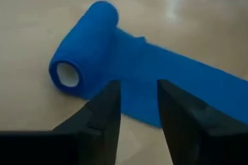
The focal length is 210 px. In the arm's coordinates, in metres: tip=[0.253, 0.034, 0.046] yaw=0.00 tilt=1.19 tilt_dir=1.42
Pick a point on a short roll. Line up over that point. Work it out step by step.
Short roll: at (81, 55)
Going straight down, the gripper lands at: (105, 137)
Error right in the image ≈ -0.030 m
Error up in the image ≈ 0.040 m
Image right, in the arm's axes = (cos(yaw), sin(yaw)) = (cos(0.00), sin(0.00)) = (1.000, 0.000)
Image up, in the arm's axes = (-sin(yaw), cos(yaw)) = (0.000, 1.000)
Move = error right · image right + error up · image up = -0.030 · (1.000, 0.000) + 0.040 · (0.000, 1.000) = (-0.030, 0.040) m
New position = tip + move = (0.253, 0.034) + (-0.030, 0.040) = (0.223, 0.074) m
Distance to move = √((-0.030)² + 0.040²) = 0.050 m
Lined up before the move (within 0.02 m)? 0.050 ≥ 0.02, so no
